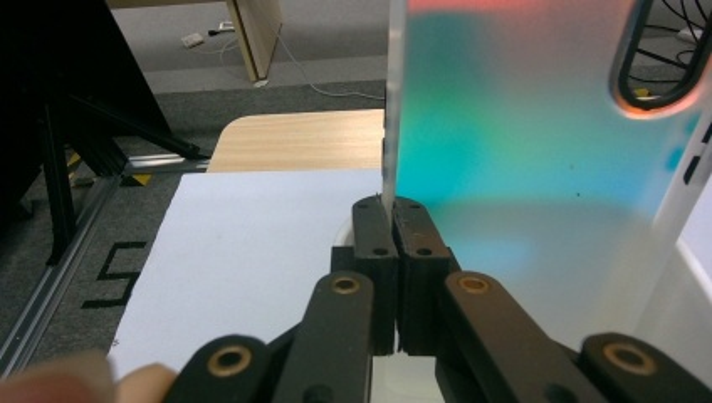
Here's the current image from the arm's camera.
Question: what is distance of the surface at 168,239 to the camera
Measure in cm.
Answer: 23.3 centimetres

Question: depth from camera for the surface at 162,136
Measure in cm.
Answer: 116.1 centimetres

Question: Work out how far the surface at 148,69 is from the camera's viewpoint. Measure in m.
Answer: 1.759 metres

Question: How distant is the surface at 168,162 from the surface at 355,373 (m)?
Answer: 1.334 metres

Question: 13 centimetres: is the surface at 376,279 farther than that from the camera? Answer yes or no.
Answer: No

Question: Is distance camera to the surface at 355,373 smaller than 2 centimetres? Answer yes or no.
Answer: No

